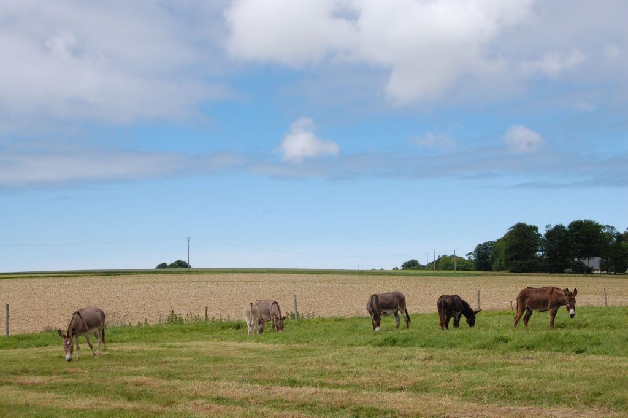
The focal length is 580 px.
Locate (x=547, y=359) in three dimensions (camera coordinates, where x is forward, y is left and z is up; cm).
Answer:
(1568, -629, -406)

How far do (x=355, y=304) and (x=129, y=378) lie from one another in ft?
126

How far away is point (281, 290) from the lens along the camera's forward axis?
7288 centimetres

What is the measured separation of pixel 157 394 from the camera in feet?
44.5

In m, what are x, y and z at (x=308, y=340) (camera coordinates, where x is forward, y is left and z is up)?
(23.06, 0.23, -5.20)

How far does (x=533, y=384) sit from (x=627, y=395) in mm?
1903

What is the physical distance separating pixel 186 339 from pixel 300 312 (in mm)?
21485

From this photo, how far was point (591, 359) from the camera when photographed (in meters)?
15.4

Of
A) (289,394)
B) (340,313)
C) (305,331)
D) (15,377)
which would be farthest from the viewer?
(340,313)

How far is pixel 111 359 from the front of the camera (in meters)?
20.0

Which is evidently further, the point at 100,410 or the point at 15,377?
the point at 15,377

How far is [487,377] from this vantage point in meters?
13.8

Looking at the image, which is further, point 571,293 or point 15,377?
point 571,293

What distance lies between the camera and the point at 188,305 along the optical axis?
5469 cm

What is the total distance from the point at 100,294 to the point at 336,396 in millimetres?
64088

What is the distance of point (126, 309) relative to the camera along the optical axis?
169 feet

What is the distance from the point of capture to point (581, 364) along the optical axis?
14703 millimetres

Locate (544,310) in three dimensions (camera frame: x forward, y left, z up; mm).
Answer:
(22641, -8957, -3936)

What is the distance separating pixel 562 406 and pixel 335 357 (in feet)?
26.2

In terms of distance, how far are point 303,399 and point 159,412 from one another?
9.80 ft

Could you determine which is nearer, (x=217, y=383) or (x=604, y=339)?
(x=217, y=383)

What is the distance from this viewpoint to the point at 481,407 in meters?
11.3

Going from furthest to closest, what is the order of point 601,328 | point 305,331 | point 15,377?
point 305,331
point 601,328
point 15,377
